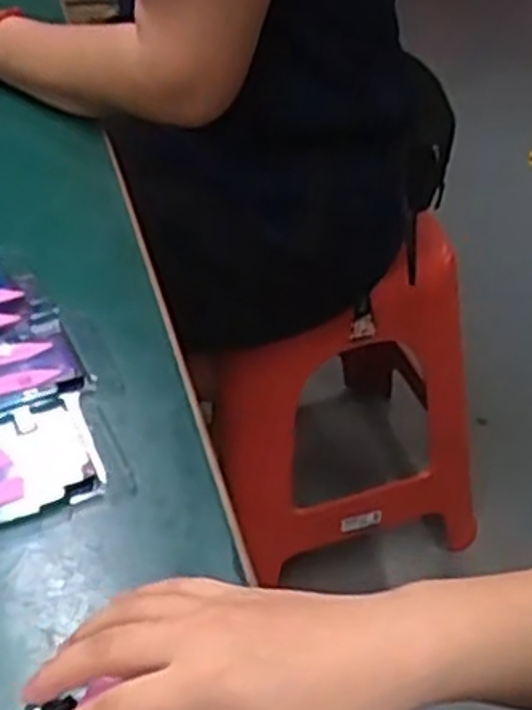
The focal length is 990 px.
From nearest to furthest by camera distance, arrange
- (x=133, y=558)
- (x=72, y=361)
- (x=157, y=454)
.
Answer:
1. (x=133, y=558)
2. (x=157, y=454)
3. (x=72, y=361)

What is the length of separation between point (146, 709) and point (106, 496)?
0.15 m

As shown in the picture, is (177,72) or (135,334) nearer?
(135,334)

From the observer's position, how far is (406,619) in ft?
1.30

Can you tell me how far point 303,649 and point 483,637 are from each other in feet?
0.24

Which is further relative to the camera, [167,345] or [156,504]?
[167,345]

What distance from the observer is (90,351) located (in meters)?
0.60

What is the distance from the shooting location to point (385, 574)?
1.35 m

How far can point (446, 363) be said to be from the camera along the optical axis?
3.798 ft

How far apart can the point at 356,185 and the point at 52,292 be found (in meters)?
0.43

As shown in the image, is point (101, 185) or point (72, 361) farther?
point (101, 185)

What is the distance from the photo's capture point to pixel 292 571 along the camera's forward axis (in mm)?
1266

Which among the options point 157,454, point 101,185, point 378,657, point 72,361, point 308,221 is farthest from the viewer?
point 308,221

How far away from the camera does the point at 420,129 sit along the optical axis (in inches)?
38.99

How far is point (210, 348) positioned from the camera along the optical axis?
1027 millimetres

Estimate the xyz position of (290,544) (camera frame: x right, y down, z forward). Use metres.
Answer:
(0.031, 0.231, 1.205)

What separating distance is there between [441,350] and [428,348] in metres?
0.02

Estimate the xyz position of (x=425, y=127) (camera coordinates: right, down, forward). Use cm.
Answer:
(16.0, -22.8, 99.4)

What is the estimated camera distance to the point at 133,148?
870 millimetres

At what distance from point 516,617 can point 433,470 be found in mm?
851

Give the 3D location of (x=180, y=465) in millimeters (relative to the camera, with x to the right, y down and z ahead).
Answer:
(-46, 59, 528)

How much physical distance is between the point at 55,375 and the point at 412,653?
0.937 ft

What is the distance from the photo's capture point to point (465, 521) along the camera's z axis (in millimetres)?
1326
